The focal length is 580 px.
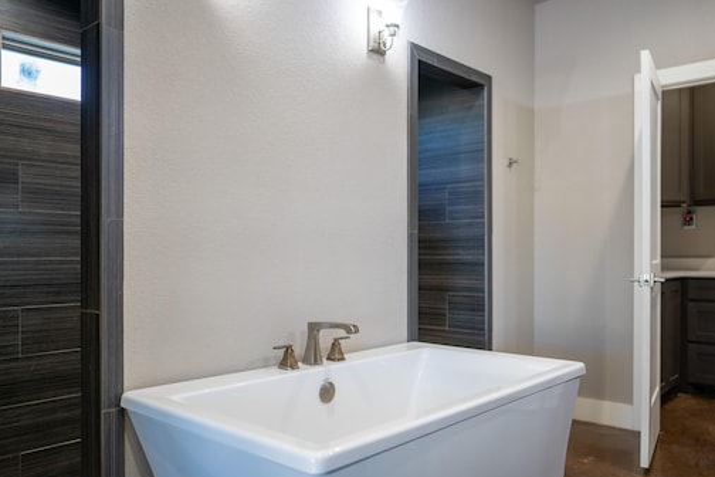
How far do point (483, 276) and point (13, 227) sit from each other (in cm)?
242

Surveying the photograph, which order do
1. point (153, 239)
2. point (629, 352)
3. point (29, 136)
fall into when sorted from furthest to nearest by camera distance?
point (629, 352)
point (29, 136)
point (153, 239)

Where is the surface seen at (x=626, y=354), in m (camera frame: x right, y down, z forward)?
(1.66, 0.72, 3.56)

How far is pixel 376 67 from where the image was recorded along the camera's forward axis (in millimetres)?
2767

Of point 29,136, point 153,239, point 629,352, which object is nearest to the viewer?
point 153,239

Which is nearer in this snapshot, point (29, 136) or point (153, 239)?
point (153, 239)

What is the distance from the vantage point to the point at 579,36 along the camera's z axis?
3831 millimetres

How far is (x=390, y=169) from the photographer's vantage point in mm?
2832

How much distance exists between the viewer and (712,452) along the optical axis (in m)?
3.04

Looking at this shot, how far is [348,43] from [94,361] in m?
1.69

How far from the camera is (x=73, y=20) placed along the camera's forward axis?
2.76 m

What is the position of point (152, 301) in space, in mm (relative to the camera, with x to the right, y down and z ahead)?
(-659, 204, 1866)

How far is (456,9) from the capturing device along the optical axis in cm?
331

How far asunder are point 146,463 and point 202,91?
1245 mm

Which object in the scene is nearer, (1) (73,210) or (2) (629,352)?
(1) (73,210)

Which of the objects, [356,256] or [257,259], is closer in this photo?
[257,259]

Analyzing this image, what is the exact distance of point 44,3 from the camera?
2.67m

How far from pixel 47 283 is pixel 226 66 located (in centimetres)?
134

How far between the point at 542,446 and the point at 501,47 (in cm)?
256

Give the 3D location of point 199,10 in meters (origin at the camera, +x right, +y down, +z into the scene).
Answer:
(-0.55, -0.78, 2.03)

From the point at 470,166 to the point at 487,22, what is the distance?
2.92 ft

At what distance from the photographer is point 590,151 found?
148 inches

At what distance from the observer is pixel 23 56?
2602mm
